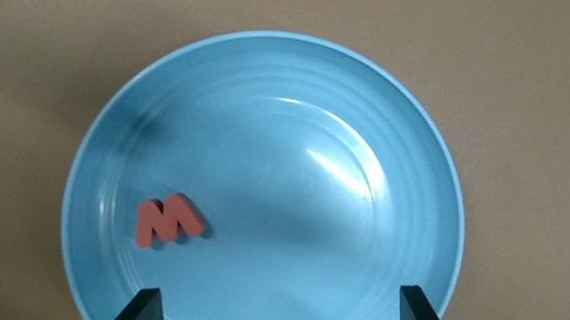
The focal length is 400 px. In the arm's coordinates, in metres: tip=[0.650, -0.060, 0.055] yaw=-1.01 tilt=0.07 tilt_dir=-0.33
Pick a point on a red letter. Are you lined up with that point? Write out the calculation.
Red letter: at (168, 220)
Spot straight below the gripper: (282, 248)
Error right in the image ≈ -0.059 m
Error up in the image ≈ 0.019 m
Image right, in the arm's axes = (cos(yaw), sin(yaw)) = (cos(-1.01), sin(-1.01)) = (0.532, -0.847)
Image up, in the arm's axes = (-sin(yaw), cos(yaw)) = (0.847, 0.532)
Move = error right * image right + error up * image up = -0.059 * (0.532, -0.847) + 0.019 * (0.847, 0.532) = (-0.015, 0.060) m
New position = tip + move = (0.650, -0.060) + (-0.015, 0.060) = (0.635, 0.000) m
Distance to move = sqrt((-0.015)^2 + 0.060^2) = 0.062 m
Lined up (within 0.02 m)? 0.062 >= 0.02, so no
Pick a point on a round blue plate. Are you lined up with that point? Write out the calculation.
Round blue plate: at (411, 155)
Spot straight below the gripper: (282, 248)
Error right in the image ≈ 0.068 m
Error up in the image ≈ 0.050 m
Image right, in the arm's axes = (cos(yaw), sin(yaw)) = (cos(-1.01), sin(-1.01)) = (0.532, -0.847)
Image up, in the arm's axes = (-sin(yaw), cos(yaw)) = (0.847, 0.532)
Move = error right * image right + error up * image up = 0.068 * (0.532, -0.847) + 0.050 * (0.847, 0.532) = (0.079, -0.031) m
New position = tip + move = (0.650, -0.060) + (0.079, -0.031) = (0.729, -0.091) m
Distance to move = sqrt(0.079^2 + (-0.031)^2) = 0.085 m
Lined up (within 0.02 m)? 0.085 >= 0.02, so no
